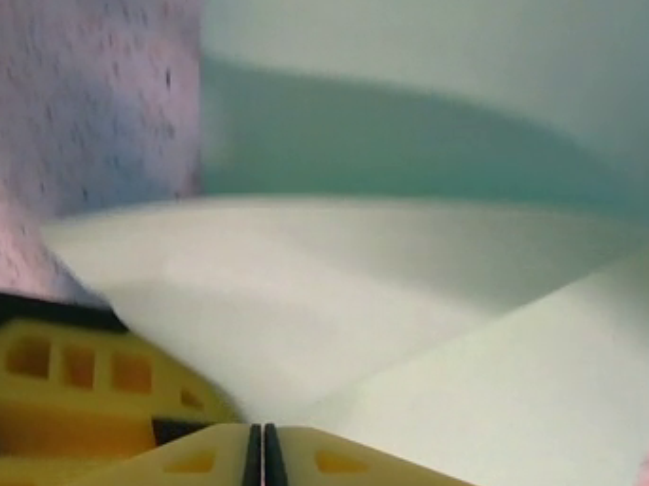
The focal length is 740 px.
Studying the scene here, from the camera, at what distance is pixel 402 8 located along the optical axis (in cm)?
11.7

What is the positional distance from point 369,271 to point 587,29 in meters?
0.055

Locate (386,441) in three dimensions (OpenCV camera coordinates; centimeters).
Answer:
(1.2, 3.8, 14.7)

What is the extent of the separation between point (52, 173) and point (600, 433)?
157 mm

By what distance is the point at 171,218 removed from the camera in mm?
165

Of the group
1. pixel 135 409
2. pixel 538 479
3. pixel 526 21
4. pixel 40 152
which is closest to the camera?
pixel 526 21

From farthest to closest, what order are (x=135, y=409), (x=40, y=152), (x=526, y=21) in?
1. (x=40, y=152)
2. (x=135, y=409)
3. (x=526, y=21)

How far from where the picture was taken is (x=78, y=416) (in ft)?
0.505

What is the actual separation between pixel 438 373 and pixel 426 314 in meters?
0.011

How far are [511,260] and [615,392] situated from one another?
0.024 meters

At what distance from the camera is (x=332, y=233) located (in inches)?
5.36

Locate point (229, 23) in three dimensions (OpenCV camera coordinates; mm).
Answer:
(-19, -44, 143)

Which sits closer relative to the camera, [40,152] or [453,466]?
[453,466]

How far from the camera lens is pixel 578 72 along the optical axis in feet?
0.338

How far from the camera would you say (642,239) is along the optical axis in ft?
0.342

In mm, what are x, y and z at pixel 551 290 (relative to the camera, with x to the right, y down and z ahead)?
(33, 7, 114)

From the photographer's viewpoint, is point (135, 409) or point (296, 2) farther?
point (135, 409)

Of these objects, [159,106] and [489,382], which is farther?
[159,106]

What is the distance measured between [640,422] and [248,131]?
0.279 ft

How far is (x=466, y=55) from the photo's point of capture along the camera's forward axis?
0.113m

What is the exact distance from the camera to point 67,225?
199mm

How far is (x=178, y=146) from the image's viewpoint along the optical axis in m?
0.164

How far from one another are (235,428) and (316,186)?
62mm
